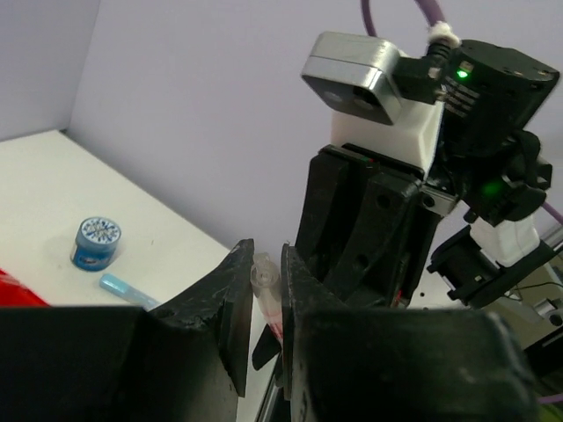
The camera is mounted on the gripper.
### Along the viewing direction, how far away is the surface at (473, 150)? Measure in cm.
Looks like 21.2cm.

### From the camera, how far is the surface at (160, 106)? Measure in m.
I'd estimate 0.768m.

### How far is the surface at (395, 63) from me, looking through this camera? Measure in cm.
It's 14.7cm away.

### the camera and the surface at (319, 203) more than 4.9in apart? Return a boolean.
true

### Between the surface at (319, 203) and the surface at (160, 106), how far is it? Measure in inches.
It comes to 27.2in.

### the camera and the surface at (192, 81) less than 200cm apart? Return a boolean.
true

